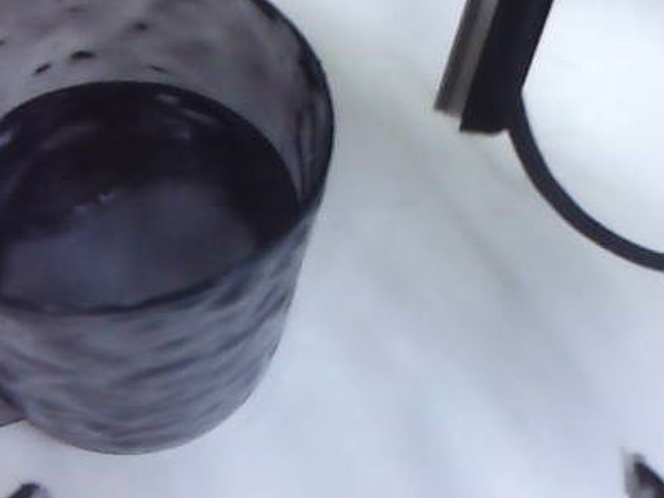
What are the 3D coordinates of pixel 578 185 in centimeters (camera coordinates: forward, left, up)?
(25.7, -8.6, 2.2)

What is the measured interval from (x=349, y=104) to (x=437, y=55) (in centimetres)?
4.3

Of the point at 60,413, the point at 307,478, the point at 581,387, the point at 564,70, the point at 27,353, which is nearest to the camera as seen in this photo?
the point at 27,353

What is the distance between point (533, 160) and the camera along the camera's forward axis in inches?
10.22

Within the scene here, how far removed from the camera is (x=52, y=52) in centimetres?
16.3

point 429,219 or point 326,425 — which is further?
point 429,219

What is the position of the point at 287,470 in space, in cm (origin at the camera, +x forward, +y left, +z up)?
(20.2, 1.1, -5.7)

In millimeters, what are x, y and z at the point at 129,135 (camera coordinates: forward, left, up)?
(192, 50, 28)

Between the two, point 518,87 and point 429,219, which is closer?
point 518,87

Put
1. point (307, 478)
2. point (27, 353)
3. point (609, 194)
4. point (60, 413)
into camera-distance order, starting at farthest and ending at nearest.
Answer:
1. point (609, 194)
2. point (307, 478)
3. point (60, 413)
4. point (27, 353)

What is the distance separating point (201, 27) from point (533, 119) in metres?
0.149

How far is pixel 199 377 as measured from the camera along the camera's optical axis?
0.514ft

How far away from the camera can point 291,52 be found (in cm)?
14.6

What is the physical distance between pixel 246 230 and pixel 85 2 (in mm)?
77

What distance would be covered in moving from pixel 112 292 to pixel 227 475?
5.5 cm

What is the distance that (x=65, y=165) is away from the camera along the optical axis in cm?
19.3

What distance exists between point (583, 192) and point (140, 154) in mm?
148

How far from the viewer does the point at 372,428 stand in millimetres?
210

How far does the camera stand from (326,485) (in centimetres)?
20.2

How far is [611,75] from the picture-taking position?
0.933 ft

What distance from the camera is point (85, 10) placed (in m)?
0.157

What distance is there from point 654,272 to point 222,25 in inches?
6.57

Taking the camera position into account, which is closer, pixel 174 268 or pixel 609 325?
pixel 174 268
